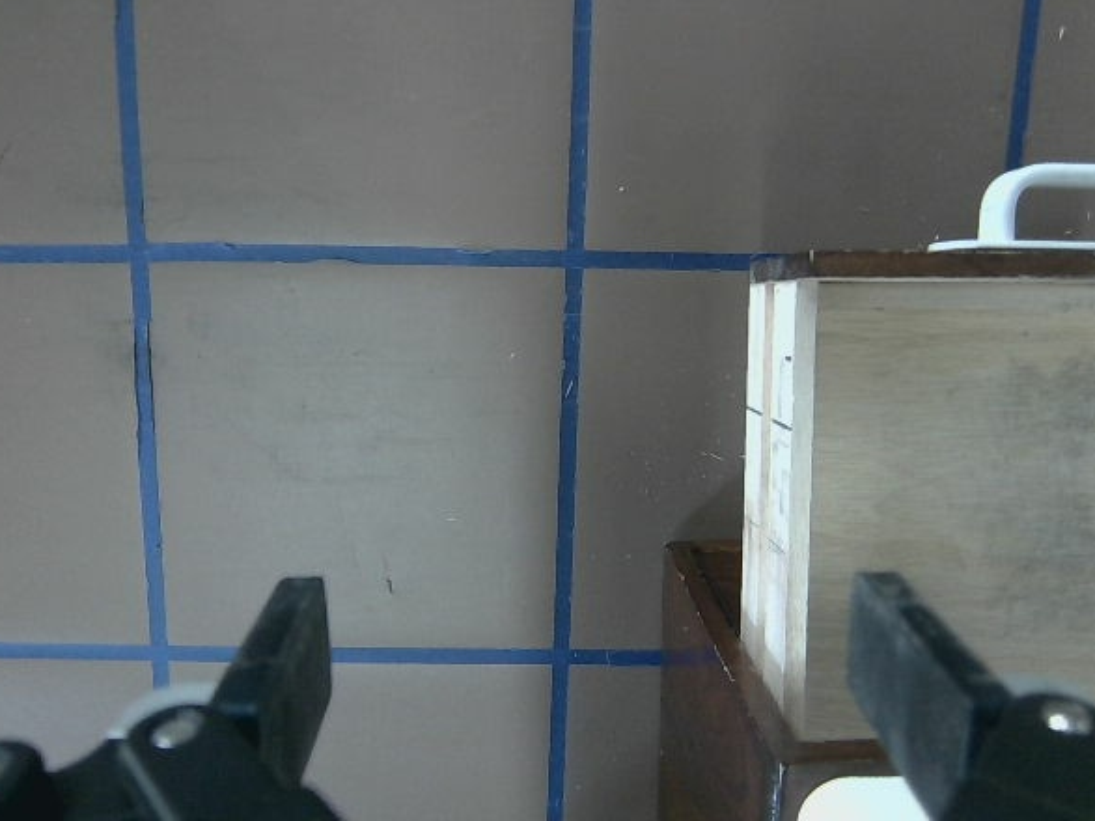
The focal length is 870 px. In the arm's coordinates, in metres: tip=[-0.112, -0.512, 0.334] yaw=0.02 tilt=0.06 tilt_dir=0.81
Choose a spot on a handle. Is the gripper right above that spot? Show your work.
Handle: pixel (1060, 176)
Spot straight below the gripper: (537, 341)
Offset right in the picture ≈ 0.209 m
Offset up in the picture ≈ 0.080 m
Picture right, in the arm's axes = (cos(yaw), sin(yaw)) = (cos(0.02), sin(0.02)) = (1.000, 0.020)
Picture up, in the arm's axes = (-sin(yaw), cos(yaw)) = (-0.020, 1.000)
Move = offset right * picture right + offset up * picture up = 0.209 * (1.000, 0.020) + 0.080 * (-0.020, 1.000) = (0.207, 0.084) m
Target = tip + move = (-0.112, -0.512) + (0.207, 0.084) = (0.095, -0.428) m
Length of the move = sqrt(0.207^2 + 0.084^2) = 0.223 m
Lined up (within 0.02 m)? 0.223 >= 0.02, so no
